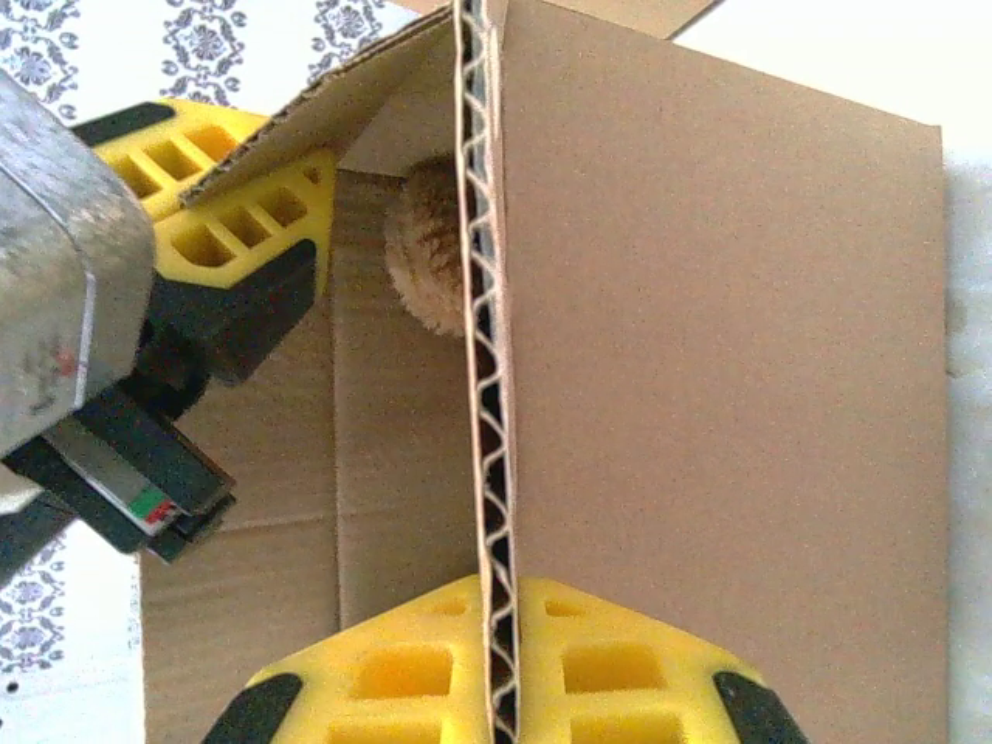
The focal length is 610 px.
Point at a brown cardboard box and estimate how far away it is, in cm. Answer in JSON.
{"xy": [715, 262], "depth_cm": 14.9}
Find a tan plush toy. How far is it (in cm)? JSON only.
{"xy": [422, 220], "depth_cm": 18.8}
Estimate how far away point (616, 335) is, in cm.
13.3
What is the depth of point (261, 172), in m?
0.142
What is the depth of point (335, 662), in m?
0.066
